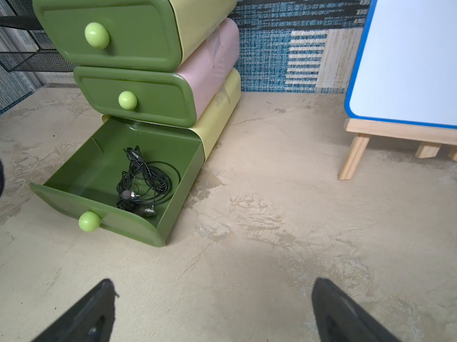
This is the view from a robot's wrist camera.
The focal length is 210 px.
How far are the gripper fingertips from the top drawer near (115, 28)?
26.7 centimeters
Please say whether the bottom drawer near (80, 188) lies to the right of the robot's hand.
no
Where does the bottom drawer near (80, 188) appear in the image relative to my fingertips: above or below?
above
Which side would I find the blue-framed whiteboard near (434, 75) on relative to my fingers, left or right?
right
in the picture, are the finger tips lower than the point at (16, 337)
no
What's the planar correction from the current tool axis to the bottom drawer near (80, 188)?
22.5 centimeters to the left, then 8.8 centimeters down
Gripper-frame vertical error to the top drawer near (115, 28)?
11.9 centimeters up
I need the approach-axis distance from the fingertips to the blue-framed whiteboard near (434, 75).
18.0 centimeters
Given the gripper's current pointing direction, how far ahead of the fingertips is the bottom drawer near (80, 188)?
23.6 centimeters
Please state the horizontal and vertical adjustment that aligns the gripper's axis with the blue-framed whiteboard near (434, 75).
23.1 centimeters to the right, then 7.6 centimeters up
